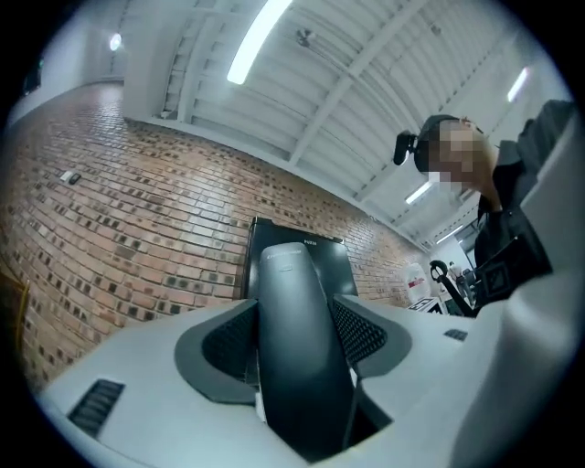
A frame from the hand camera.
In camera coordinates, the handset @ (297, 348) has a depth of 6.8 cm.
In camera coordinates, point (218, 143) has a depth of 120.6 cm.
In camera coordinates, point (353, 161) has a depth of 194.3 cm.
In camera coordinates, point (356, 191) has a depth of 245.8 cm.
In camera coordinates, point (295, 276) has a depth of 9.9 cm.
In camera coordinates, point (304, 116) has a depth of 143.2 cm.
